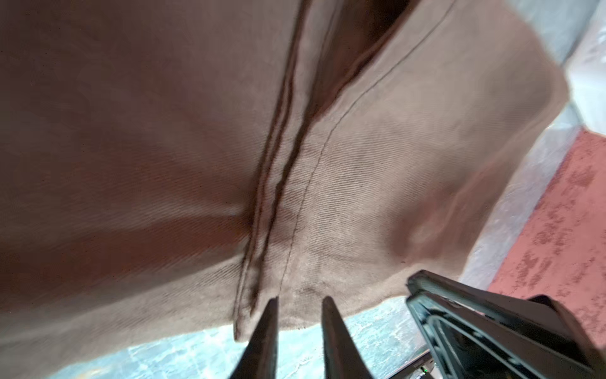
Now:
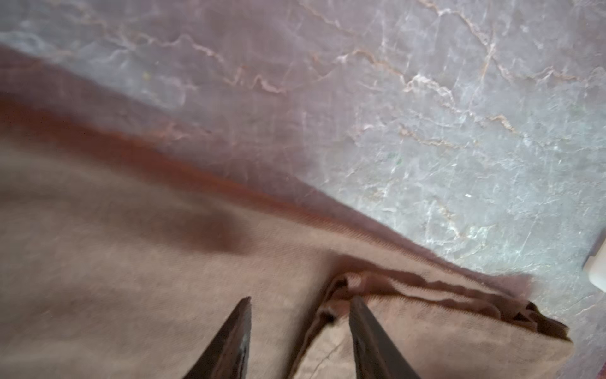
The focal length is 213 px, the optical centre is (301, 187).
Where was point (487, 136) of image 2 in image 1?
out of view
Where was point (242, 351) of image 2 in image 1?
on the gripper
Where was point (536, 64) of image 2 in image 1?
out of view
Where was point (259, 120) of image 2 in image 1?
out of view
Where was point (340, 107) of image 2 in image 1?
out of view
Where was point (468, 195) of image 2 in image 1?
out of view
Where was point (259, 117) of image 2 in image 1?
out of view
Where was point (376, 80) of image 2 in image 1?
out of view
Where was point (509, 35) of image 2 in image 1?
out of view
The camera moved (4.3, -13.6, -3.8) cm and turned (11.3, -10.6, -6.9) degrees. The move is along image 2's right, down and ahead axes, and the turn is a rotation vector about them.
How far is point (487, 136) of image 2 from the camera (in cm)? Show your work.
Match in image 1: out of view, so can't triangulate
Depth ≈ 16.3 cm
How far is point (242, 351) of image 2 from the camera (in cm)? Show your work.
Match in image 1: it moves with the camera, so can't triangulate
Depth ≈ 8.3 cm
